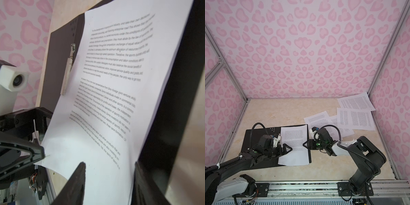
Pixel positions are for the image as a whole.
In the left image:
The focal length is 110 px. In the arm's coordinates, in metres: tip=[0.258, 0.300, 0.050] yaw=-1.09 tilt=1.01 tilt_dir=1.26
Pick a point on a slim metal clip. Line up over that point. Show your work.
Slim metal clip: at (68, 71)
Spot straight below the gripper: (133, 159)
Error right in the picture ≈ -0.131 m
Error up in the picture ≈ 0.130 m
Picture right, in the arm's axes = (cos(yaw), sin(yaw)) = (cos(-1.09), sin(-1.09)) = (0.462, -0.887)
Picture up, in the arm's axes = (-sin(yaw), cos(yaw)) = (0.887, 0.462)
Move = error right × picture right + error up × picture up = -0.131 × (0.462, -0.887) + 0.130 × (0.887, 0.462) = (0.055, 0.176) m
New position = tip + move = (0.258, 0.300) + (0.055, 0.176) = (0.313, 0.476) m
Length of the move = √(0.055² + 0.176²) = 0.184 m
Lined up to begin with (within 0.02 m)? 0.184 ≥ 0.02, so no
